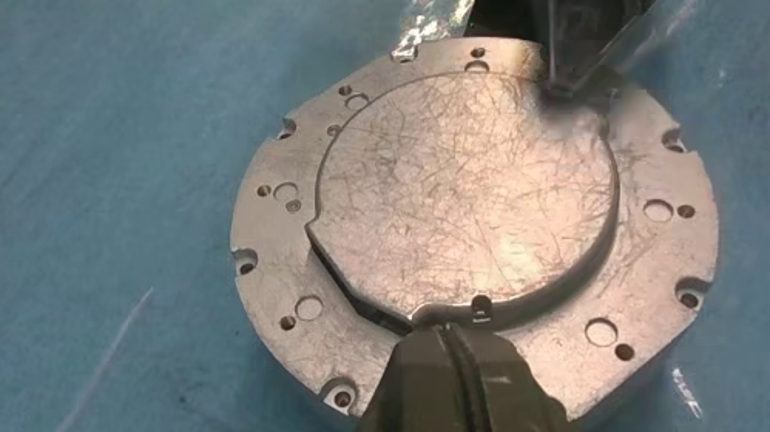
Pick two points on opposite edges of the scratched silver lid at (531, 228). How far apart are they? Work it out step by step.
True size ≈ 9.6 cm
Edge pixels: (233, 223), (716, 232)
Size in pixels = √((716 - 233)² + (232 - 223)²) = 483 px
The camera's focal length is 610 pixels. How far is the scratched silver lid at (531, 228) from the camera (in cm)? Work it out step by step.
Depth = focal length · true size / size in pixels = 610 · 9.6 / 483 = 12.1 cm
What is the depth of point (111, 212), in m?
0.185
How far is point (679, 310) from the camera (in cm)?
10.7
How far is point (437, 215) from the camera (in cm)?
11.8
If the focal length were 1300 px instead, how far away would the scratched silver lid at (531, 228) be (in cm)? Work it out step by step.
Depth = focal length · true size / size in pixels = 1300 · 9.6 / 483 = 25.8 cm
